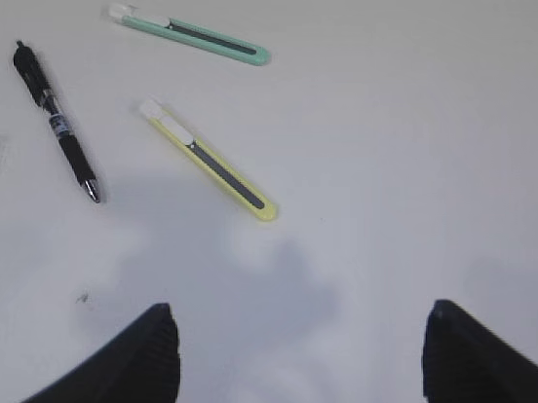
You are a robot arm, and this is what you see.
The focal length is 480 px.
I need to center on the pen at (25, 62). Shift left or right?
Going by the photo, left.
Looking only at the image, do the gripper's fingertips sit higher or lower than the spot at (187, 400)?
The gripper's fingertips are higher in the image.
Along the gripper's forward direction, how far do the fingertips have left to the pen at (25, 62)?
It's 0.28 metres.
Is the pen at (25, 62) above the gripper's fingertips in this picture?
Yes.
